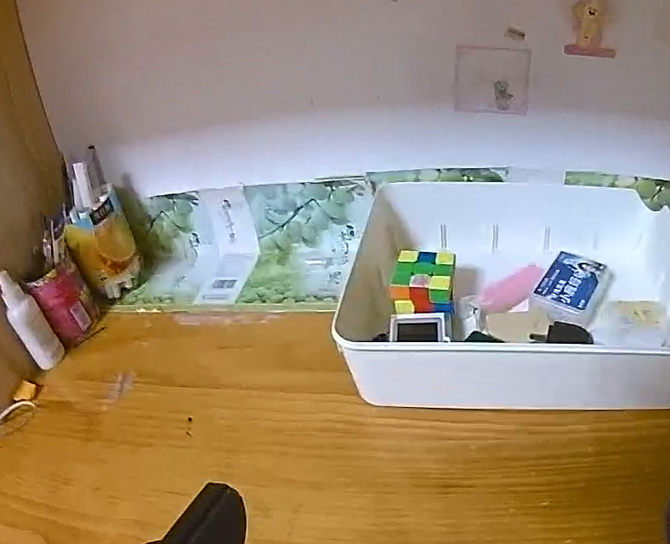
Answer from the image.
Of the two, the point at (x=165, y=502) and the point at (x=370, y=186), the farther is the point at (x=370, y=186).
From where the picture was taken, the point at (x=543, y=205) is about 511 millimetres away.
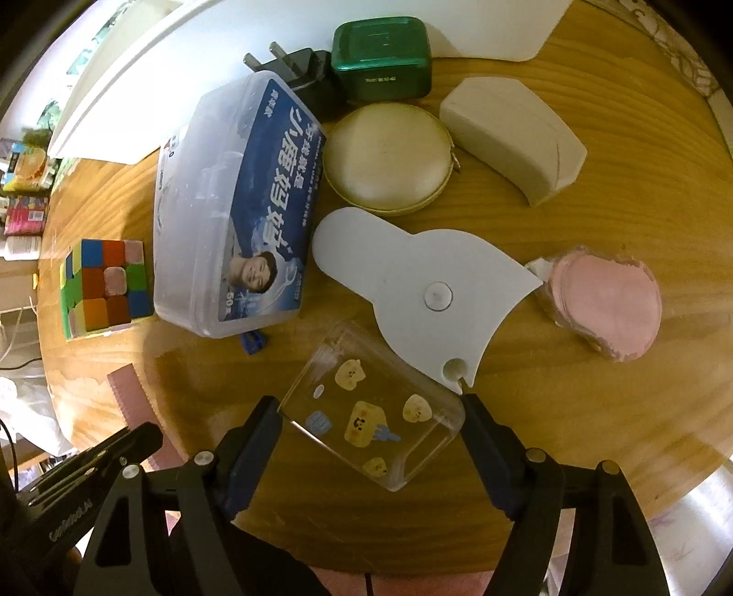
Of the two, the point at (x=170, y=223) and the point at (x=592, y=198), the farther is the point at (x=592, y=198).
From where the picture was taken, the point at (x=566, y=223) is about 100 millimetres away.
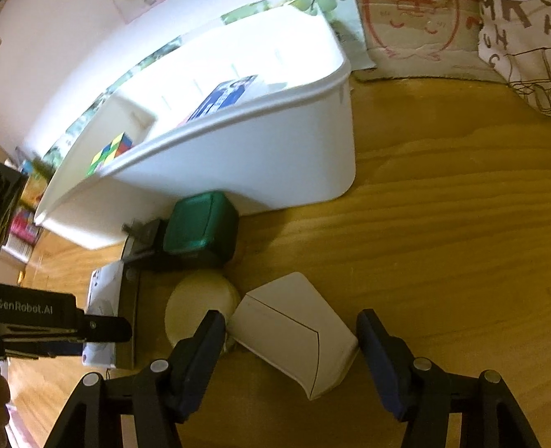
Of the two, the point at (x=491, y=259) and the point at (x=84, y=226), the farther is the point at (x=84, y=226).
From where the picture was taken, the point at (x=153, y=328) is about 160 millimetres away.
